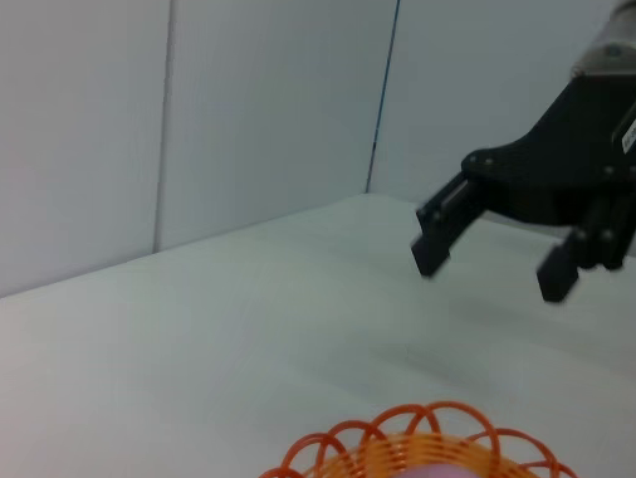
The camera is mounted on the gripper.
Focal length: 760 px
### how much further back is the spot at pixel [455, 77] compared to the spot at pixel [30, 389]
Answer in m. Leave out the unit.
0.458

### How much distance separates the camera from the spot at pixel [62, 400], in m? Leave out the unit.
0.416

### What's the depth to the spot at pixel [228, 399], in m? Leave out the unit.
0.441

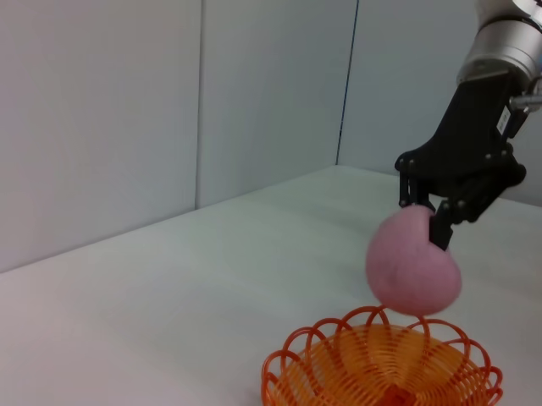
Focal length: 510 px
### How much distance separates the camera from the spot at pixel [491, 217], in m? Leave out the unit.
0.730

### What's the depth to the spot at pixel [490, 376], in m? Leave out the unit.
0.376

